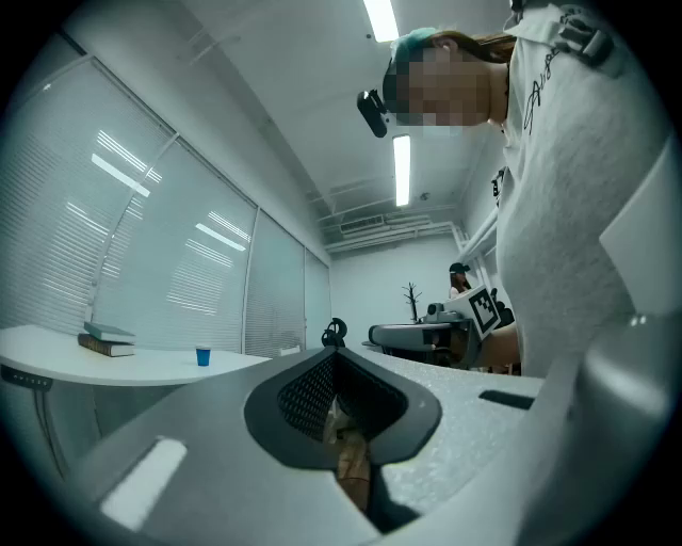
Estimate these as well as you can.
From where the picture was taken, the point at (308, 155) is about 2.09 metres away.
The range offset of the point at (320, 174) beyond the blue cup at (203, 356) is 1.93 metres.
The distance from the camera to the point at (264, 164) comes out to 1.82 metres.
Between the point at (208, 147) and the point at (282, 231), the one more in the foreground is the point at (208, 147).
